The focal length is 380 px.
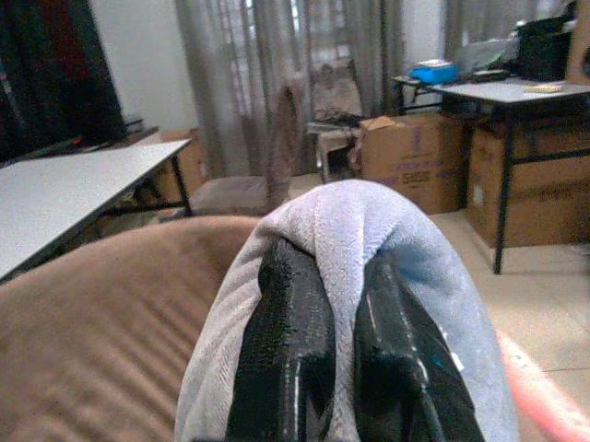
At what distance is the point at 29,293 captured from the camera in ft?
1.66

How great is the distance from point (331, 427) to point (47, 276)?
59.9 centimetres

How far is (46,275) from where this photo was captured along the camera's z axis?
0.54 meters

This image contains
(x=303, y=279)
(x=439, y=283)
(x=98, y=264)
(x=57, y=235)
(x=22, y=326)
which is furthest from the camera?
(x=57, y=235)

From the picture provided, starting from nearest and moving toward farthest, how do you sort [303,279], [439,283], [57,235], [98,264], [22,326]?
[303,279], [439,283], [22,326], [98,264], [57,235]

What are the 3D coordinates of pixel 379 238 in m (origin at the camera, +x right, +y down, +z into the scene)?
(0.018, 0.004, 0.084)

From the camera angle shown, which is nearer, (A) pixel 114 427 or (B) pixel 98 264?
(A) pixel 114 427

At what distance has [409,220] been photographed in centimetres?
9.8

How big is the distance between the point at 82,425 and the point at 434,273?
49.2 cm

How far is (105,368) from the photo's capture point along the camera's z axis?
1.597 feet

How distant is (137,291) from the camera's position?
57.3 cm

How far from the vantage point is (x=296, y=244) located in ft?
0.27

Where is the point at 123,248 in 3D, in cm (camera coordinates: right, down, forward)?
(-28.6, 4.4, 62.5)

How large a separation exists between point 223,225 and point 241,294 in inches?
25.21

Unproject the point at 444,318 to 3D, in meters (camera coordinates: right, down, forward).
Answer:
(0.041, 0.026, 0.103)

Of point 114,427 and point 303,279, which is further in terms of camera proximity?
point 114,427

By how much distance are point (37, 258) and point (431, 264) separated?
0.74 m

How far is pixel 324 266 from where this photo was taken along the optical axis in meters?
0.07

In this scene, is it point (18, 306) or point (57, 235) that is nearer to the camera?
point (18, 306)

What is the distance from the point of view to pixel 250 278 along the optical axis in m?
0.10

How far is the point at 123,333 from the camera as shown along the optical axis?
526 millimetres

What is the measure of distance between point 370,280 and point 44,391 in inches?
19.60

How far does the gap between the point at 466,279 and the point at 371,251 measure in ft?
0.17
